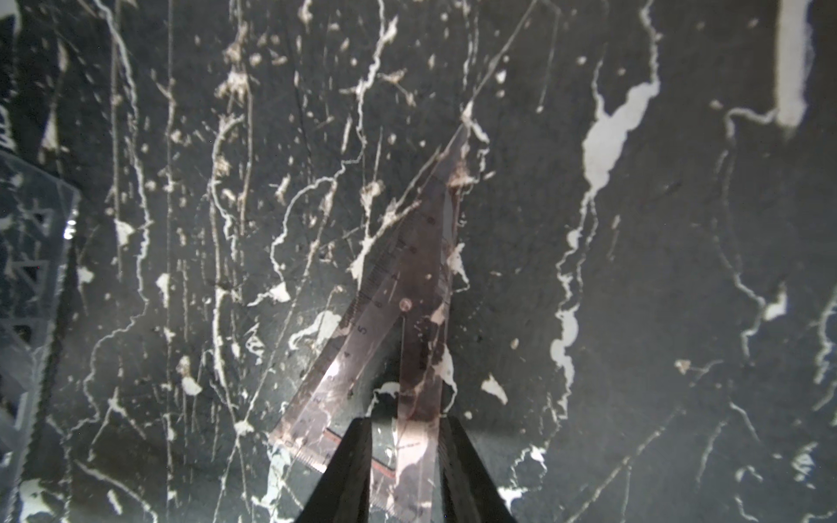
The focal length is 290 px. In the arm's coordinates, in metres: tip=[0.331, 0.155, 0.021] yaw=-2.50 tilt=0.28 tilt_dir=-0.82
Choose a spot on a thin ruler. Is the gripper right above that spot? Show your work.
Thin ruler: at (423, 345)
Spot straight below the gripper: (421, 412)
Gap right in the picture ≈ 0.001 m
Gap up in the picture ≈ 0.024 m
Picture right, in the arm's axes = (cos(yaw), sin(yaw)) = (cos(-2.50), sin(-2.50)) = (-0.801, -0.598)
Picture up, in the arm's axes = (-sin(yaw), cos(yaw)) = (0.598, -0.801)
Move = gap right · picture right + gap up · picture up = 0.001 · (-0.801, -0.598) + 0.024 · (0.598, -0.801) = (0.014, -0.020) m
Target = tip + move = (0.331, 0.155) + (0.014, -0.020) = (0.345, 0.135) m
Length of the move = √(0.014² + (-0.020)²) = 0.024 m
Lined up (within 0.02 m)? 0.024 ≥ 0.02, so no
